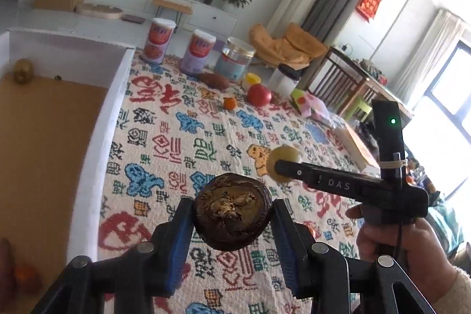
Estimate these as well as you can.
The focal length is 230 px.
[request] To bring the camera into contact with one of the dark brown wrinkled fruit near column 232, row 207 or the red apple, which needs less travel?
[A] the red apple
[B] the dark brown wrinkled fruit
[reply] [B] the dark brown wrinkled fruit
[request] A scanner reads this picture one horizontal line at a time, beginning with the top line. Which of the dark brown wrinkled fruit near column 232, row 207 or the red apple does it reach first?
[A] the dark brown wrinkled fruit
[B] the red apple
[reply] [B] the red apple
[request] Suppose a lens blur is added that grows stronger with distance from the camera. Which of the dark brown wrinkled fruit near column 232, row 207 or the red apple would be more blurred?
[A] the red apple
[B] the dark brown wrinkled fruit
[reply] [A] the red apple
